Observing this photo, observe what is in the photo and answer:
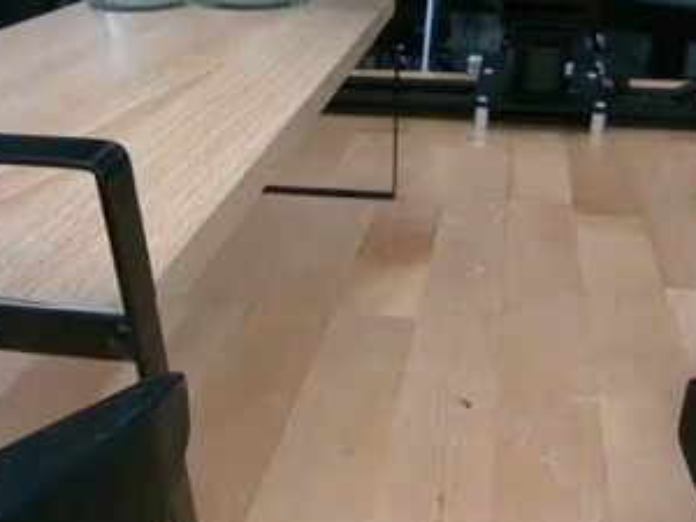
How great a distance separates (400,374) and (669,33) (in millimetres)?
922

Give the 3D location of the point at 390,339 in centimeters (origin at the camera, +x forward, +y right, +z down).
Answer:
(40.8, 2.3, 4.3)

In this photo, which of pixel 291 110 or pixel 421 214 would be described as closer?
pixel 291 110

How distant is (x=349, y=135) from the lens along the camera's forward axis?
0.71 meters

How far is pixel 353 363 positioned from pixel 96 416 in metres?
0.31

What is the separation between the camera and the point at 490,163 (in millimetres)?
646

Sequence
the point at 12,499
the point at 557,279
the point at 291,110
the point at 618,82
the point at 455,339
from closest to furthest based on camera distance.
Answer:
the point at 12,499 → the point at 291,110 → the point at 455,339 → the point at 557,279 → the point at 618,82

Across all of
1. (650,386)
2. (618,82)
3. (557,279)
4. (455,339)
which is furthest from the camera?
(618,82)

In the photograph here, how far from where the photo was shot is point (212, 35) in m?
0.41

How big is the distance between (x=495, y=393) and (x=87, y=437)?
1.004 ft

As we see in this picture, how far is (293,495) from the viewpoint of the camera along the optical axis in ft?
1.02

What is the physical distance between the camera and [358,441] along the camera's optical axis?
338 millimetres

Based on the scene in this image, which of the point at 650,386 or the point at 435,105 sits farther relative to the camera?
the point at 435,105

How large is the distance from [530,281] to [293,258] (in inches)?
5.96

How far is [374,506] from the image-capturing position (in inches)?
11.93

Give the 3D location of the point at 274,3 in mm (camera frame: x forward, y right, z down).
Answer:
(478, -46, -162)

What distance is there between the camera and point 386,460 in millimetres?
327

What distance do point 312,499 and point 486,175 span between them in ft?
1.23

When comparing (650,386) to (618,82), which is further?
(618,82)

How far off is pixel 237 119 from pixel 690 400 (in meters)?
0.20

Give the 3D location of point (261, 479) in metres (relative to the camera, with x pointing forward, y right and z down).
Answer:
(0.318, -0.037, 0.093)

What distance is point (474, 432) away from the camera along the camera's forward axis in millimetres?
342

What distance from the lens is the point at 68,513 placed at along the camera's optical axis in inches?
2.89
